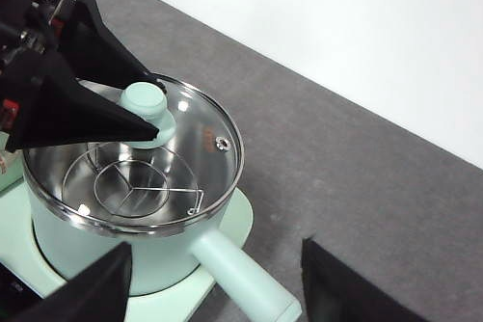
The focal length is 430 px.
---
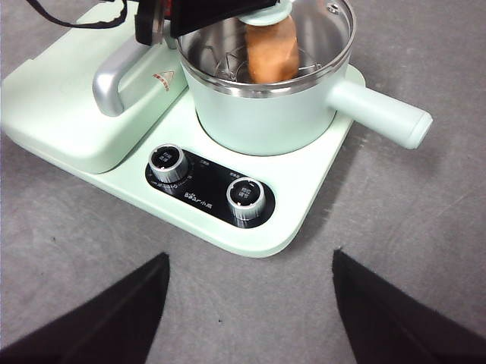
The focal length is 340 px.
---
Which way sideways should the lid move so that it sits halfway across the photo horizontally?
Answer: Left.
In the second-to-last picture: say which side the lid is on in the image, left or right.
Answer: Left.
